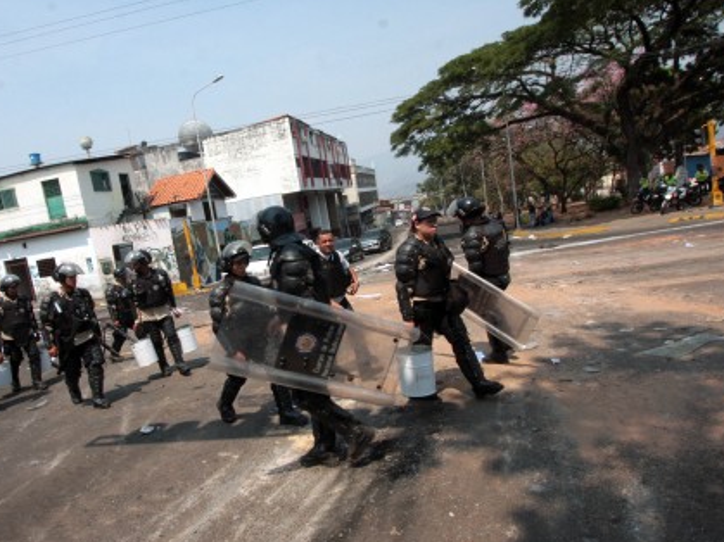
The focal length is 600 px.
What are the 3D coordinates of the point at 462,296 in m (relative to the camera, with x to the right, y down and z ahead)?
(0.82, 0.21, 5.09)

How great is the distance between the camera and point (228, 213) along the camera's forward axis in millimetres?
38064

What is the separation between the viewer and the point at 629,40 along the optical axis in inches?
1142

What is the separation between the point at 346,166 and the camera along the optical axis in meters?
61.6

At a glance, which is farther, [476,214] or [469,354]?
[476,214]

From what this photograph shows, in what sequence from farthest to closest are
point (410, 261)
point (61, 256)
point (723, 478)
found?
point (61, 256)
point (410, 261)
point (723, 478)

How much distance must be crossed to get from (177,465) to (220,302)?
145cm

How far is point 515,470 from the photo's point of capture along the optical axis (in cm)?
383

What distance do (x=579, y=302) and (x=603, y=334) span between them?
2161 mm

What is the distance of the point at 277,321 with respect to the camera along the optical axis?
4.04 metres

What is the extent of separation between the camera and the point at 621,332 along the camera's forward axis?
23.3ft

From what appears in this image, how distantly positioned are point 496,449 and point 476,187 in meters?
70.0

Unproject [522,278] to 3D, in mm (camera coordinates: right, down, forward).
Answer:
(3289, 171, 12816)

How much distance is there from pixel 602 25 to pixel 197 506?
29.6 m

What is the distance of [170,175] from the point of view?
130 feet

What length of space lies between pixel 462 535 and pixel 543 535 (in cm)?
40

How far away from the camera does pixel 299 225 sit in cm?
4241

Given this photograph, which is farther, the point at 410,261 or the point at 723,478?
the point at 410,261

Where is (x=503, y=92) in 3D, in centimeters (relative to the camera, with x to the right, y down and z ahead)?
(649, -829, 2892)

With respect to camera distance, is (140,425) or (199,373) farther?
(199,373)

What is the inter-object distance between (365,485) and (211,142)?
40555 mm

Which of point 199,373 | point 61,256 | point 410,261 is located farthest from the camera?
point 61,256

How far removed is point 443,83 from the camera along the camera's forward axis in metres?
29.1
